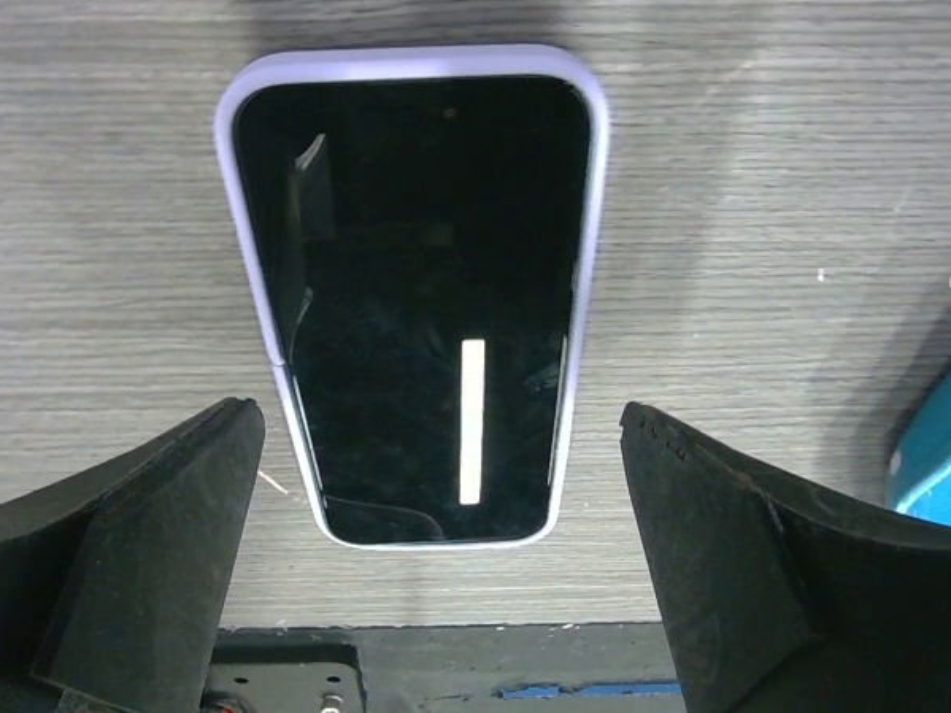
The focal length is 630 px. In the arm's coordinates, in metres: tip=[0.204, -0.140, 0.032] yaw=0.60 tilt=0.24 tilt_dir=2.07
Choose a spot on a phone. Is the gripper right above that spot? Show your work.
Phone: pixel (415, 189)
Where the gripper would land: (439, 380)
Offset right in the picture: about -0.004 m
Offset up in the picture: about 0.052 m
Picture right, in the arm's axes = (cos(yaw), sin(yaw)) = (cos(0.60), sin(0.60)) = (0.825, 0.565)
Picture up, in the arm's axes = (-sin(yaw), cos(yaw)) = (-0.565, 0.825)
Move = offset right * picture right + offset up * picture up = -0.004 * (0.825, 0.565) + 0.052 * (-0.565, 0.825) = (-0.033, 0.041) m
Goal = tip + move = (0.204, -0.140) + (-0.033, 0.041) = (0.171, -0.099) m
Length of the move = sqrt((-0.033)^2 + 0.041^2) = 0.053 m
Lined up (within 0.02 m)? 0.053 >= 0.02, so no
